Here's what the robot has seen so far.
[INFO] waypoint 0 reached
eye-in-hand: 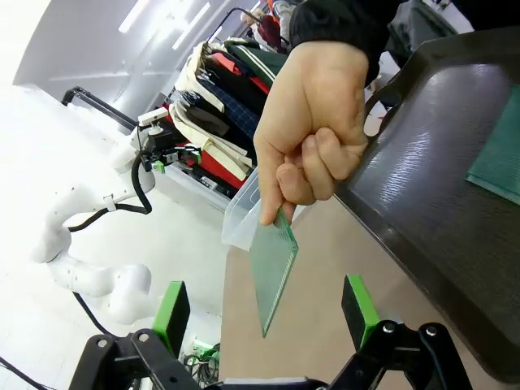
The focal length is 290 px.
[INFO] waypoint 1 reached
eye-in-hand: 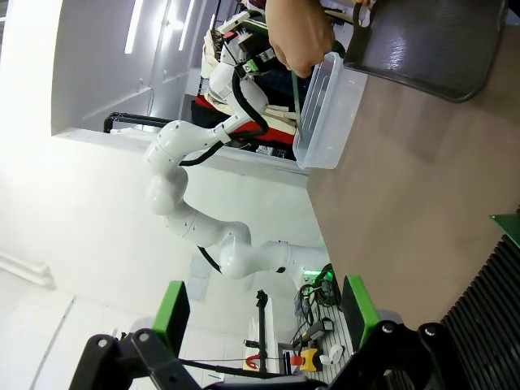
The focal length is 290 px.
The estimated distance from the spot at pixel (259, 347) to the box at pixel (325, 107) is 112 cm.
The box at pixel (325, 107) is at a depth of 69 cm.
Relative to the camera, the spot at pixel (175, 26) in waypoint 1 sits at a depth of 403 cm.
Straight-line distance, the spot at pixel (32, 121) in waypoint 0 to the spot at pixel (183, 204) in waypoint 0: 130 cm.
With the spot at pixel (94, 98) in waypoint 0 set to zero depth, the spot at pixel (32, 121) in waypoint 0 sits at -29 cm.
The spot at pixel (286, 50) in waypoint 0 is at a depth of 284 cm.
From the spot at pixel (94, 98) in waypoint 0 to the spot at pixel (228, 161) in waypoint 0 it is 116 cm.
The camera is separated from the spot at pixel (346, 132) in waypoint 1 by 74 cm.
